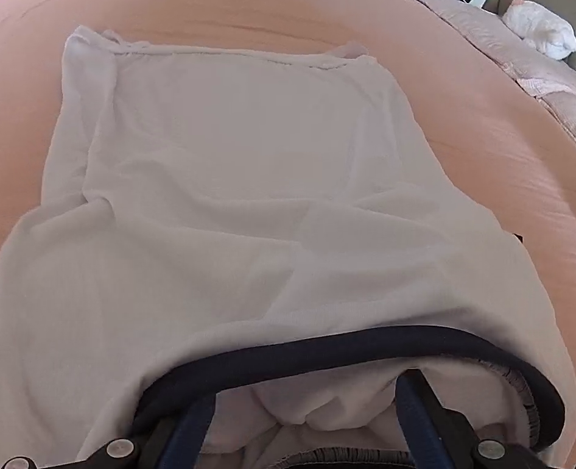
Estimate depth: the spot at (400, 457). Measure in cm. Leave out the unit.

12.5

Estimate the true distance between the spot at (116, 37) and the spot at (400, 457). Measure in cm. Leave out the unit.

48.2

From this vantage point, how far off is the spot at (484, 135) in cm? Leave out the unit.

39.7

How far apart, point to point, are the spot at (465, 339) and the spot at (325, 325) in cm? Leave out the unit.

4.7

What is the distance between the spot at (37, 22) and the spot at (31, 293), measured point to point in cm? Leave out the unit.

51.2

